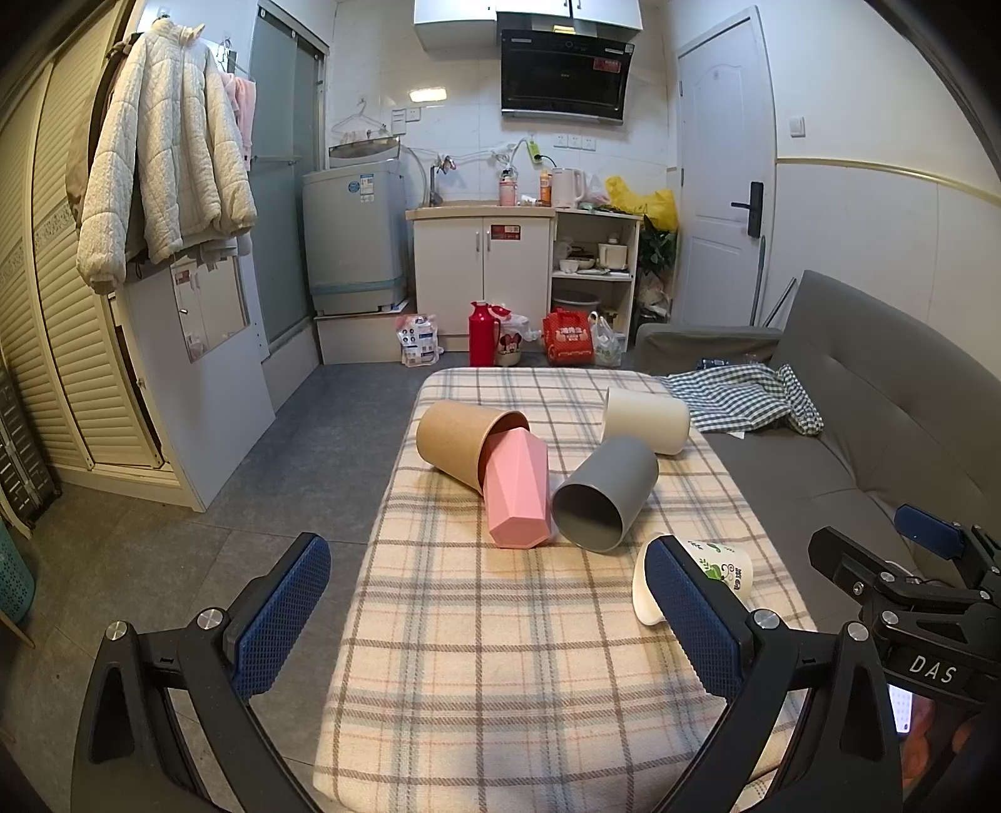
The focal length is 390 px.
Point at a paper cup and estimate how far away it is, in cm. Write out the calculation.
Location: (453, 430)
Edges: (445, 473), (484, 407)
Apparent span = sqrt((484 - 445)^2 + (473 - 407)^2) = 77 px
Physical span ≈ 7.6 cm
Depth = focal length * physical span / apparent span = 390 * 7.6 / 77 = 38.5 cm
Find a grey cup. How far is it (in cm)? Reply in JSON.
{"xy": [630, 461], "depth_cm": 32.4}
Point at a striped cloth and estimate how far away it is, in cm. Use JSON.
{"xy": [498, 681], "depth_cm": 22.0}
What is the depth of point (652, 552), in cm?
10.2
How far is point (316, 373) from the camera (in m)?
1.941
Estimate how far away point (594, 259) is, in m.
2.000
